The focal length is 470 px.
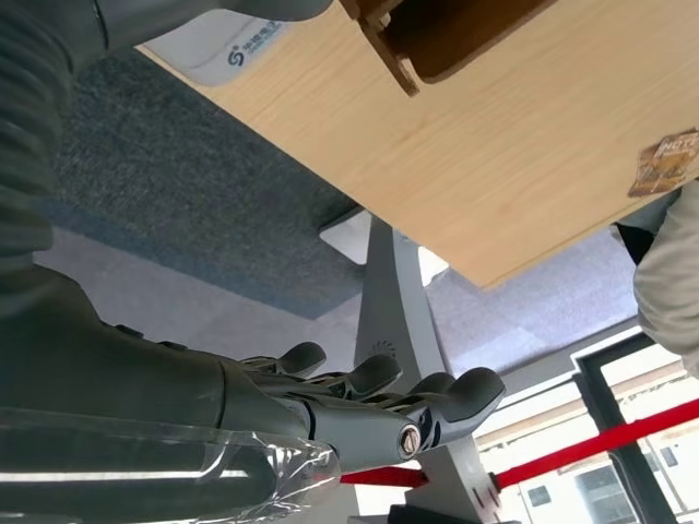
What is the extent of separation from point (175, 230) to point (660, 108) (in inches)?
56.09

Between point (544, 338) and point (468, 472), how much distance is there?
7.473 ft

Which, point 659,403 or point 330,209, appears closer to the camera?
point 330,209

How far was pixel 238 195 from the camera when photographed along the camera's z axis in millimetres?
1474

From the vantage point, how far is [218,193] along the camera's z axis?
1.45 meters

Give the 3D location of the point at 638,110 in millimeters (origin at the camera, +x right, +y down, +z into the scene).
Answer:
(255, -134, 402)

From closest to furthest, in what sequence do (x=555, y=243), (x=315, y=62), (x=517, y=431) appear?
(x=315, y=62)
(x=555, y=243)
(x=517, y=431)

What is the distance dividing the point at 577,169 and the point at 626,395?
3815 millimetres

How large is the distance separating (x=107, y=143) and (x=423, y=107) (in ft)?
3.69

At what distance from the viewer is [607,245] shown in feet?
7.34

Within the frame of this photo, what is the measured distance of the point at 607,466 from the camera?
334.1 cm

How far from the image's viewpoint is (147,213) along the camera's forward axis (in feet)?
4.83

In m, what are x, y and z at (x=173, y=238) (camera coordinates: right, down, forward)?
(-0.583, -0.077, 1.586)

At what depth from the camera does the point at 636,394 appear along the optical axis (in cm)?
349.9

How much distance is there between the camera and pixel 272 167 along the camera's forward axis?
1402mm

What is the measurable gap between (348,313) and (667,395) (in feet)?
9.05

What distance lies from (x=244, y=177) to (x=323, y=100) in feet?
3.70

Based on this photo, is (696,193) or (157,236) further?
(157,236)

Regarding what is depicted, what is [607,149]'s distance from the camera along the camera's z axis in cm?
43.7

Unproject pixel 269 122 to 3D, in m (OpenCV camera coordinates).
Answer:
(-0.057, -0.100, 0.341)

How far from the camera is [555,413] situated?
3.77 metres

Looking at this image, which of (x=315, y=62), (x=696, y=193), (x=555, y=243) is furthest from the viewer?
(x=696, y=193)

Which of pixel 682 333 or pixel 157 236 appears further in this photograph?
pixel 157 236
